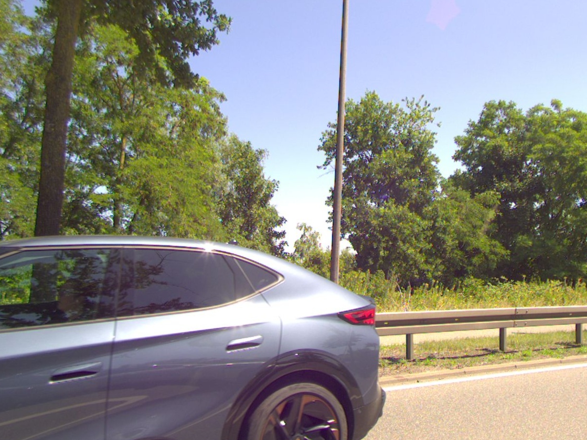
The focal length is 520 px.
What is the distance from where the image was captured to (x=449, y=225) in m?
25.9

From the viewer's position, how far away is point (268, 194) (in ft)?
87.6

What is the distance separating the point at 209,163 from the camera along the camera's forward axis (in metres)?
23.6

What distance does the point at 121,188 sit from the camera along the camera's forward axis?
61.0 ft

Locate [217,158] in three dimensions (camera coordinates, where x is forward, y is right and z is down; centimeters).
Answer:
(2811, -405, -314)

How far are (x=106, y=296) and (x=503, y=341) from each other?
7990 millimetres

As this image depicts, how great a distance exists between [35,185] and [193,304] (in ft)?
9.43

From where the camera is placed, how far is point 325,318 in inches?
131

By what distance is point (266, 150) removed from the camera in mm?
31866

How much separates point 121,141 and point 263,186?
25.8ft

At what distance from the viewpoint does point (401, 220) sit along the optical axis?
22.2 meters

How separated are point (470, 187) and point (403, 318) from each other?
29907 millimetres

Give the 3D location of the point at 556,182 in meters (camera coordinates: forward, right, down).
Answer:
(27.58, 14.05, -1.92)

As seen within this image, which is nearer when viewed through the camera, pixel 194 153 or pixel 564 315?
pixel 564 315

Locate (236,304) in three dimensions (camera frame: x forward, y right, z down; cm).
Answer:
(341, -38, 54)

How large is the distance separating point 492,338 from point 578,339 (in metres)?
1.57

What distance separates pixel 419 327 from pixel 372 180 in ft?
71.2

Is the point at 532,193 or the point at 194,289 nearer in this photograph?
the point at 194,289

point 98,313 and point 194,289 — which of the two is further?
point 194,289

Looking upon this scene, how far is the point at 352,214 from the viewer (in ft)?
74.6

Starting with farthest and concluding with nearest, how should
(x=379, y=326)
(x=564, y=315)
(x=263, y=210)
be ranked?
(x=263, y=210) → (x=564, y=315) → (x=379, y=326)

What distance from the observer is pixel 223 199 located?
3045 centimetres

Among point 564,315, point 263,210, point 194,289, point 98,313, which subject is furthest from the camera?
point 263,210
